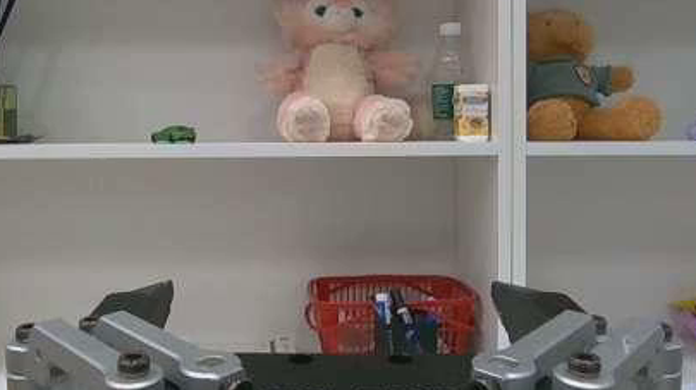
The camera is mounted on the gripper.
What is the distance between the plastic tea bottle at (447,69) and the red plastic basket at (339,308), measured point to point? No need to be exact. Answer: 39 centimetres
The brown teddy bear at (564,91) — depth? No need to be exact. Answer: 101 centimetres
